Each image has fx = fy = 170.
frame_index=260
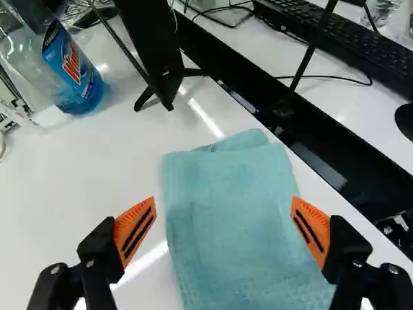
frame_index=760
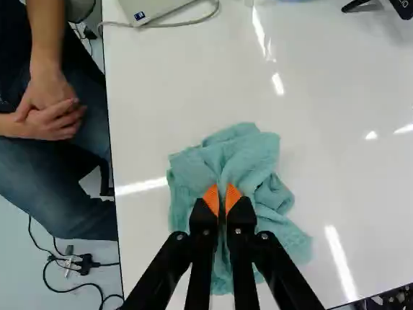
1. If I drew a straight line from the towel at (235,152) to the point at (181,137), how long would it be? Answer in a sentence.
The towel at (235,152) and the point at (181,137) are 11.2 cm apart.
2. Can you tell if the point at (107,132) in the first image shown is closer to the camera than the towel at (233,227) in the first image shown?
No
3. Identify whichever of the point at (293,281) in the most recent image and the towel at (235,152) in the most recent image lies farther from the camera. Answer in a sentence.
Of the point at (293,281) in the most recent image and the towel at (235,152) in the most recent image, the one sitting further away is the towel at (235,152) in the most recent image.
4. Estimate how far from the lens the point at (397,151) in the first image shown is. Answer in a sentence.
Along the camera's viewing axis, the point at (397,151) in the first image shown is 21.8 cm out.
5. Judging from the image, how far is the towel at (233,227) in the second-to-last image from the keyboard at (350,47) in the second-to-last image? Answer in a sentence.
The straight-line distance between the towel at (233,227) in the second-to-last image and the keyboard at (350,47) in the second-to-last image is 37.7 cm.
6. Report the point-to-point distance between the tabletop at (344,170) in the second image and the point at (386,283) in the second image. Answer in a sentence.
As the crow flies, the tabletop at (344,170) in the second image to the point at (386,283) in the second image is 14.5 cm.
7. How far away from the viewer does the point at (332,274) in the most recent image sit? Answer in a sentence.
The distance between the lens and the point at (332,274) in the most recent image is 19.2 cm.
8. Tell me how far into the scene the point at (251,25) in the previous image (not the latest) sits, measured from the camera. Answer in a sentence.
The camera is separated from the point at (251,25) in the previous image (not the latest) by 40.9 cm.
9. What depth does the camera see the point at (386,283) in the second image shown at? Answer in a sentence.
The range from the camera to the point at (386,283) in the second image shown is 17.9 cm.
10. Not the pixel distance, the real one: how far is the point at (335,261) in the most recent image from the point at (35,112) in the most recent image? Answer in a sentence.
The point at (35,112) in the most recent image lies at a distance from the point at (335,261) in the most recent image of about 66.2 cm.
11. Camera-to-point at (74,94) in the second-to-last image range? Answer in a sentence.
The z-distance from the camera to the point at (74,94) in the second-to-last image is 30.4 cm.
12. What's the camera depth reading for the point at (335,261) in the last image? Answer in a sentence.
Looking through the camera, the point at (335,261) in the last image is about 19.5 cm away.
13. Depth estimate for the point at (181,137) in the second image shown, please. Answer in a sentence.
The z-distance from the camera to the point at (181,137) in the second image shown is 27.1 cm.
